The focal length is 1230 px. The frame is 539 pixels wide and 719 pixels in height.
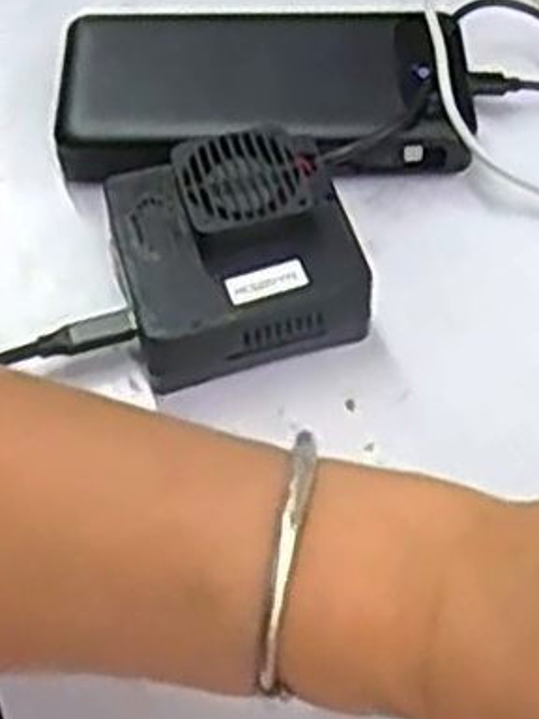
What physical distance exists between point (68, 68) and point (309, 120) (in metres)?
0.099

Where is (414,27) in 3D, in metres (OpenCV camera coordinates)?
(0.058, -0.134, 0.484)

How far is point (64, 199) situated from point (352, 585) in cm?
24.1

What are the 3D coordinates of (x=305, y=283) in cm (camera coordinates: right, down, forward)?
(1.2, -2.5, 40.5)

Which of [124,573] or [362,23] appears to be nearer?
[124,573]

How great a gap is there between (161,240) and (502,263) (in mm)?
125

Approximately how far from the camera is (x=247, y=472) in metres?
0.287

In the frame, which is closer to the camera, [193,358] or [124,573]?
[124,573]

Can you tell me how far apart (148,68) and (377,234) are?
110 mm

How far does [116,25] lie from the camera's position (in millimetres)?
483

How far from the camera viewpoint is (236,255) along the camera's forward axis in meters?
0.405

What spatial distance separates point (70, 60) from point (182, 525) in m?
0.255

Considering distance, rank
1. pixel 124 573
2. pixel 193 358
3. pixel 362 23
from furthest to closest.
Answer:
pixel 362 23
pixel 193 358
pixel 124 573

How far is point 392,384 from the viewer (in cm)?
41.8

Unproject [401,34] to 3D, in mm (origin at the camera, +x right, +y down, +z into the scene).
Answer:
(52, -130, 480)

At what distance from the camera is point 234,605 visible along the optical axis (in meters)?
0.275

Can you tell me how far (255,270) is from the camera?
40.4 centimetres

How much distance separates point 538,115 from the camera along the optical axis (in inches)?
18.92

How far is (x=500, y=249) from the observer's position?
1.480 ft

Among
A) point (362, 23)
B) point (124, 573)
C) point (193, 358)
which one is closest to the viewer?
point (124, 573)

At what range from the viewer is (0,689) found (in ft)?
1.170

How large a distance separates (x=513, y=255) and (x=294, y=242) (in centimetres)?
9.3
